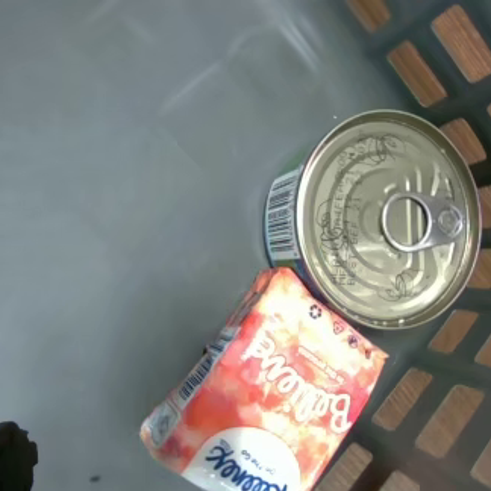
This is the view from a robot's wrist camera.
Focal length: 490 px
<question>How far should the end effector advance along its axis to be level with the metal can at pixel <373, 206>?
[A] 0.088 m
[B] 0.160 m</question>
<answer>A</answer>
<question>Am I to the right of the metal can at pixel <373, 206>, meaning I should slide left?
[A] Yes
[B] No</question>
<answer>B</answer>
